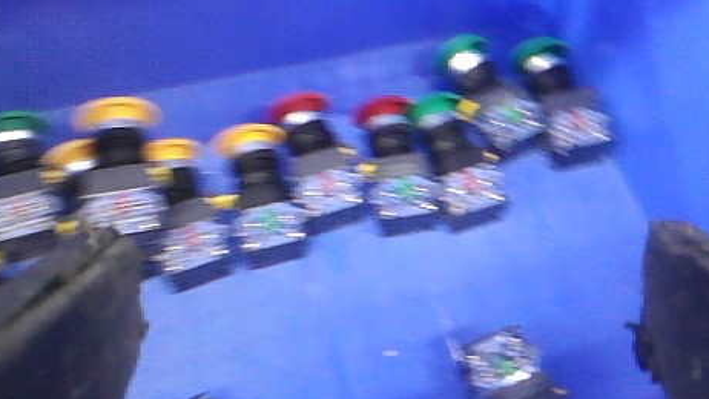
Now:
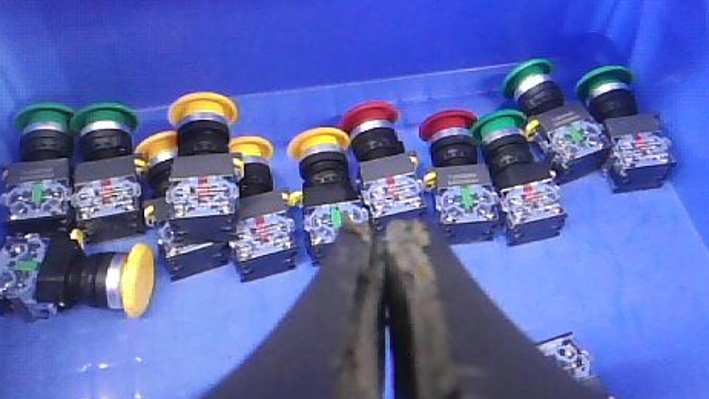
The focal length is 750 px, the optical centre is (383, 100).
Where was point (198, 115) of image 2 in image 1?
[110, 123]
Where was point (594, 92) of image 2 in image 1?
[532, 69]
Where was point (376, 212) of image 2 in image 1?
[313, 211]
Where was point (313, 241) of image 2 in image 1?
[250, 247]
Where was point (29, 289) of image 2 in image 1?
out of view
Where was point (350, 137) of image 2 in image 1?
[281, 130]
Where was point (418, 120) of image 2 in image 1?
[352, 106]
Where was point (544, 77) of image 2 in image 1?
[479, 57]
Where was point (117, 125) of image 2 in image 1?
[26, 134]
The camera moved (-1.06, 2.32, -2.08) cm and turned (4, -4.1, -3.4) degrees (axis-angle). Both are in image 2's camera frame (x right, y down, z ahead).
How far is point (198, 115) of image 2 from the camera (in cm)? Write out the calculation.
In image 1: (110, 123)
Lens distortion: small
Without the rotation = (110, 123) rotated by (-4, 4.1, 3.4) degrees = (166, 160)
Parallax in y = 160 - 115 = 45 px
Pixels from centre = 160 - 100 = 60 px
Depth = (focal length × move down - pixels from centre × move ahead) / parallax = (750 × 2.32 - 60 × (-2.08)) / 45 = (1740 - (-124.8)) / 45 = 1864.8 / 45 = 41.4 cm
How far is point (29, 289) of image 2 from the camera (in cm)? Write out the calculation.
In image 1: out of view, so can't triangulate
Estimated depth ≈ 38.4 cm
